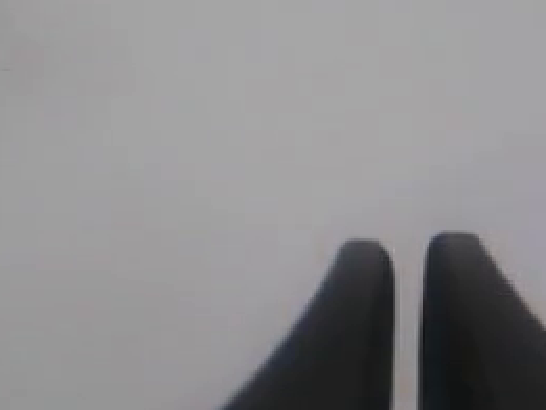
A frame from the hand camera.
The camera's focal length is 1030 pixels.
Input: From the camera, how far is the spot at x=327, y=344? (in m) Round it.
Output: 0.09 metres
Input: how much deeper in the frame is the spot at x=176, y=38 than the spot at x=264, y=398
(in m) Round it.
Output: 0.61 metres
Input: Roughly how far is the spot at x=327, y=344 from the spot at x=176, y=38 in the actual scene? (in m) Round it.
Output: 0.62 metres
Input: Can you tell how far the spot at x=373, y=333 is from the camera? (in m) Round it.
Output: 0.10 metres
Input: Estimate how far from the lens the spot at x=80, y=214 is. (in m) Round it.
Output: 0.75 metres
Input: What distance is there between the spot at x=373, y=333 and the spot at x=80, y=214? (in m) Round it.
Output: 0.67 metres
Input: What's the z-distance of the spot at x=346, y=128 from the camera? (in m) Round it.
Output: 0.76 metres
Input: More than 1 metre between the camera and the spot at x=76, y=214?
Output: nope
